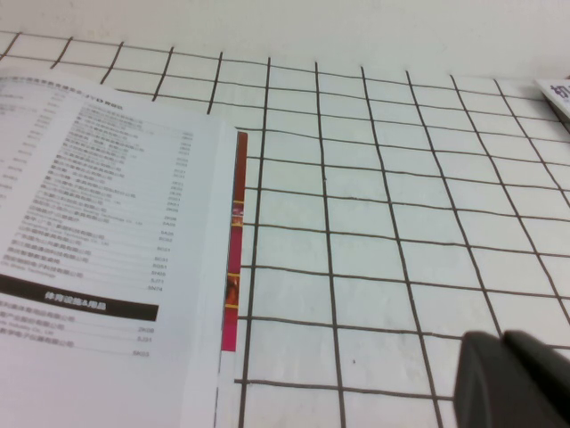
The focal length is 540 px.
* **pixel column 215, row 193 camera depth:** 14.3 in
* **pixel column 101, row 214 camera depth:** 12.9 in
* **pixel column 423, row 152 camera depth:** 18.3 in
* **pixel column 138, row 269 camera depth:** 11.8 in
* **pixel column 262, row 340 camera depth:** 11.7 in
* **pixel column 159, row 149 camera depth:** 15.4 in
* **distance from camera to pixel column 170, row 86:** 19.4 in
